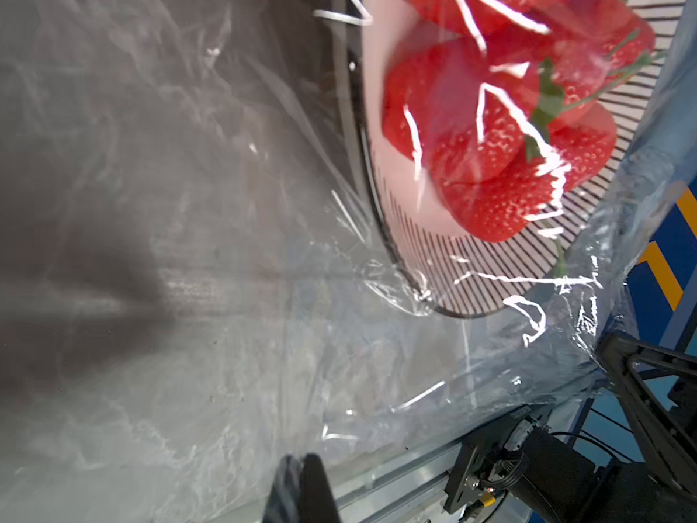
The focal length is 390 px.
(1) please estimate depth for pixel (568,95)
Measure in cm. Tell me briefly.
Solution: Pixel (568,95) appears at a camera distance of 12.6 cm.
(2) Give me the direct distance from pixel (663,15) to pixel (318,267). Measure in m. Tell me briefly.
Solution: Pixel (318,267) lies at a distance from pixel (663,15) of about 0.183 m.
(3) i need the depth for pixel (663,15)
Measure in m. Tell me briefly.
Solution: Pixel (663,15) is at a depth of 0.185 m.
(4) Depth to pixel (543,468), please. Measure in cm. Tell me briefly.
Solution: Seen from the camera, pixel (543,468) lies at a depth of 36.3 cm.
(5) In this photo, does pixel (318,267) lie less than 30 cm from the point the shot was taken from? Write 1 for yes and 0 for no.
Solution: 1
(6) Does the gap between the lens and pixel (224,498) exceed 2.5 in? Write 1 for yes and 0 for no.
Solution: 1
